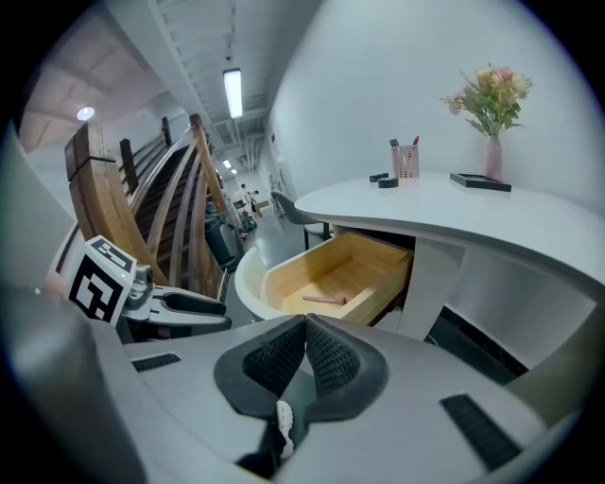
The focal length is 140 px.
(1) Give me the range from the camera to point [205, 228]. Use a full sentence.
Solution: The estimated depth of point [205, 228] from the camera is 5.2 feet.
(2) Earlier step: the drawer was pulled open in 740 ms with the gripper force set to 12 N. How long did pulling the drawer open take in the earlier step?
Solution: 740 ms
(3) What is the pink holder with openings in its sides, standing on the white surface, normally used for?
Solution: It is normally used to hold pens and similar writing tools upright.
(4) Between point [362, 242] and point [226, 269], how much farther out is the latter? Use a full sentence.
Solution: The camera's distance to point [226, 269] is greater than its distance to point [362, 242] by 4.4 feet.
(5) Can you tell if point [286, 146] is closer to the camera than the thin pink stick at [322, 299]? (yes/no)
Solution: No
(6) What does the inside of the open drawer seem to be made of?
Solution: It seems to be made of light-coloured wood.
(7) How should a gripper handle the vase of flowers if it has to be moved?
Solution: Grip the vase gently around its body and keep it upright, without squeezing the blooms.
